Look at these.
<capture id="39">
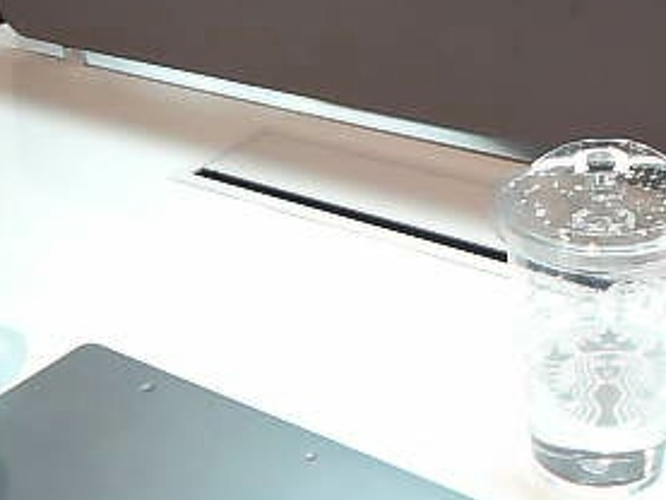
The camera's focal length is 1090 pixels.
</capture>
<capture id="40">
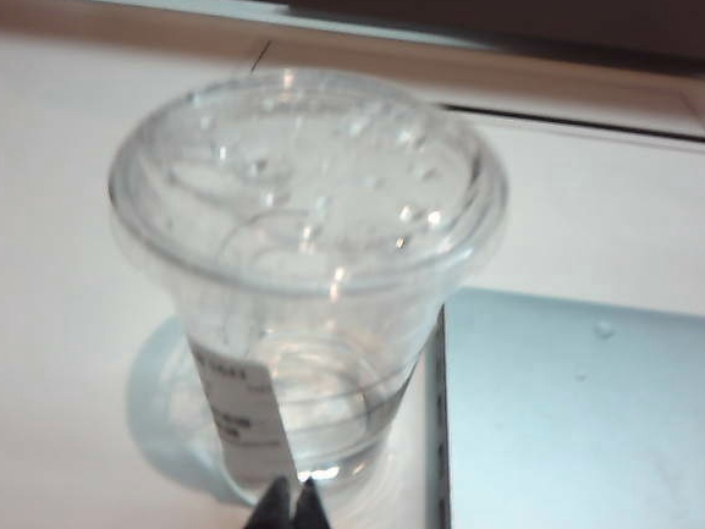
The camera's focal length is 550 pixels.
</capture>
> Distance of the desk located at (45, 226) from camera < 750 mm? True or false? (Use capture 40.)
True
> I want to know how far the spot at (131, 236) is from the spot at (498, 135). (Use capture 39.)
293 mm
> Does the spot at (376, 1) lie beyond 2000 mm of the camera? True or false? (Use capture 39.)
False
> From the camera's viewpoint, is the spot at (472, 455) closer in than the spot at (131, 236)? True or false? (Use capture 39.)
True
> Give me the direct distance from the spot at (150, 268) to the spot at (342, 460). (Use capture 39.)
That's roughly 286 mm.
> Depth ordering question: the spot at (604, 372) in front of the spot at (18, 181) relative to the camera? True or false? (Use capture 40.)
True
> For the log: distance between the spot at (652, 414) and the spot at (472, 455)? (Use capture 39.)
It's about 98 mm.
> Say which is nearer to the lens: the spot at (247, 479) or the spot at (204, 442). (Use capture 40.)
The nearer one is the spot at (247, 479).
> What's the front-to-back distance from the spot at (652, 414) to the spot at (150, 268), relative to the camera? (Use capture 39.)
By about 265 mm.
